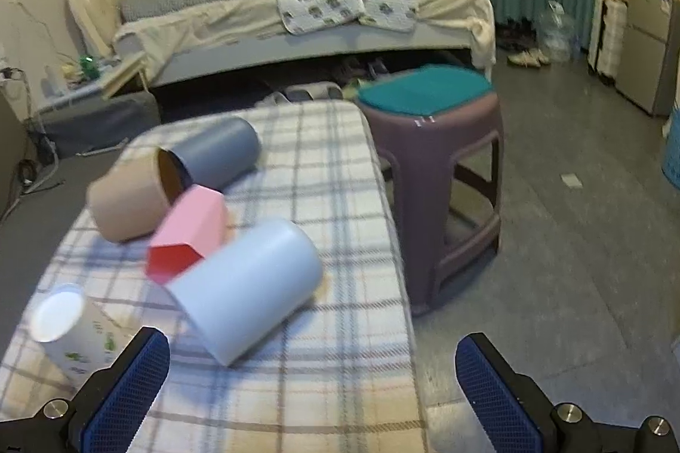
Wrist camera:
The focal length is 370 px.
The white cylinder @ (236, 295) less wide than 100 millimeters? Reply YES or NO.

YES

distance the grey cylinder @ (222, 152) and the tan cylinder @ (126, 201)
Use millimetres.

121 millimeters

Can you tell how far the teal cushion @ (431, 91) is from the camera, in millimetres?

679 millimeters

